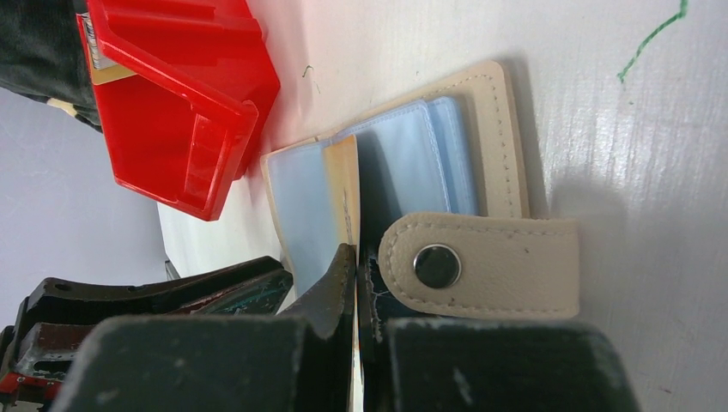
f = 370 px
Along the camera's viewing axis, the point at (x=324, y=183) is 17.5 centimeters out.
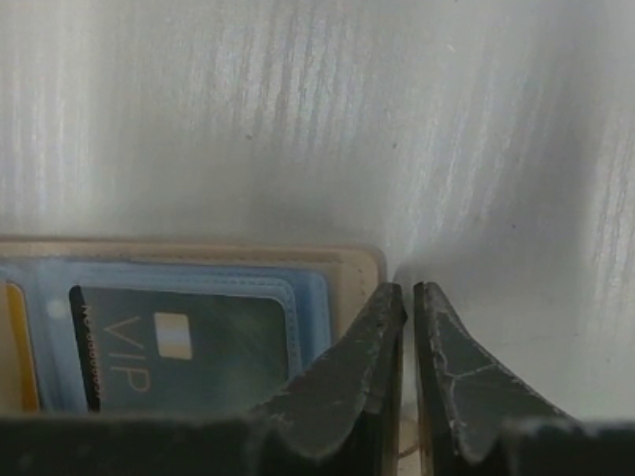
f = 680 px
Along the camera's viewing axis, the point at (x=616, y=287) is 14.0 centimeters out.
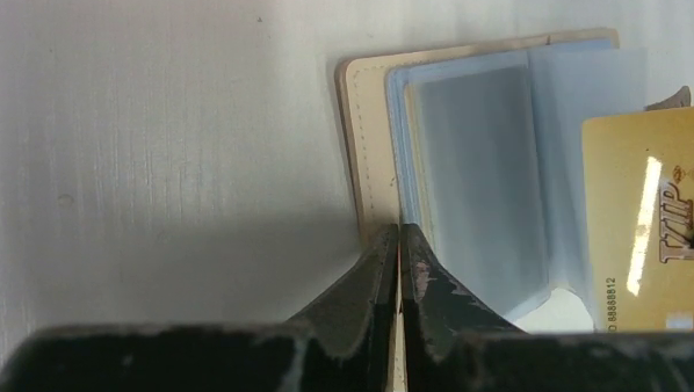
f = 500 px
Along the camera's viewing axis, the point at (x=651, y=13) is 24.4 centimeters out.
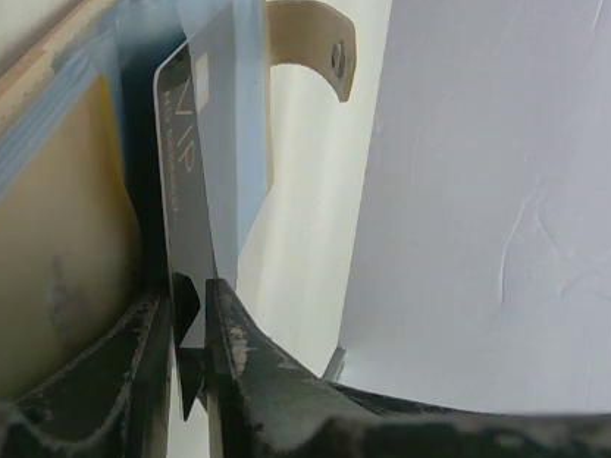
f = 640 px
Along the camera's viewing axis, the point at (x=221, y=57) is 14.3 centimeters out.
